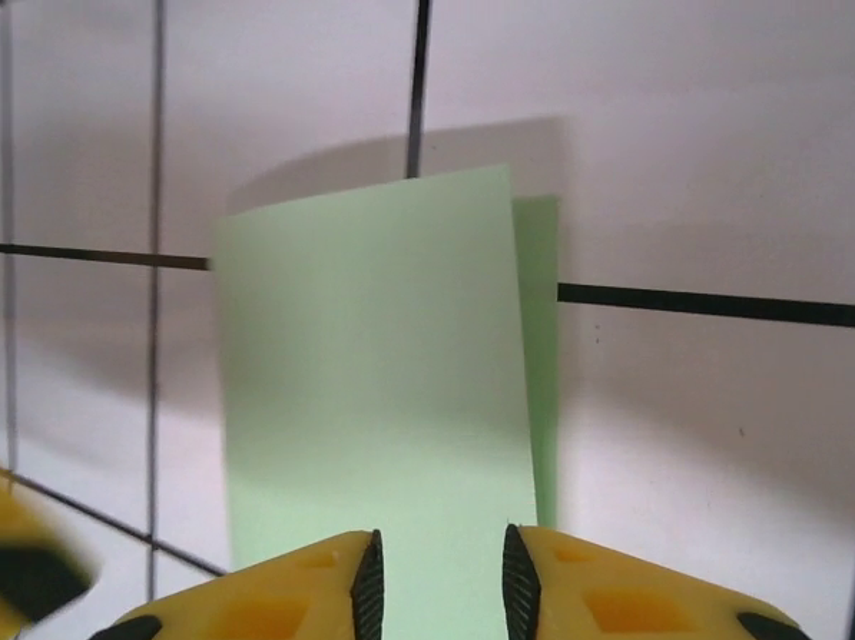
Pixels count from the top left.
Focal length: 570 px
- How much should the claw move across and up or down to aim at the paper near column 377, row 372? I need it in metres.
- Left 0.016 m, up 0.002 m
